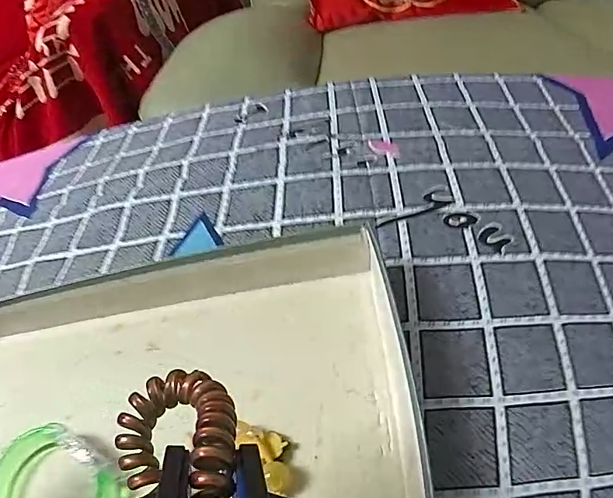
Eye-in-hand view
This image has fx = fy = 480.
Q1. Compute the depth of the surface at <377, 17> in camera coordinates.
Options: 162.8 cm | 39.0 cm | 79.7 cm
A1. 79.7 cm

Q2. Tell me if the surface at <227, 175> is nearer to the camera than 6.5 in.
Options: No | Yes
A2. No

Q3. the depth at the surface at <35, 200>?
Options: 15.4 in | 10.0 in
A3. 15.4 in

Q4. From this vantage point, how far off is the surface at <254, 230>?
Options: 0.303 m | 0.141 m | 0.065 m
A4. 0.303 m

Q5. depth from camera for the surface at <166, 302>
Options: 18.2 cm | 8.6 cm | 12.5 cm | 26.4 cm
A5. 26.4 cm

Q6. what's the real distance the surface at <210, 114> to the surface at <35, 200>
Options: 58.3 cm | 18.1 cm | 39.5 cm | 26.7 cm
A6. 18.1 cm

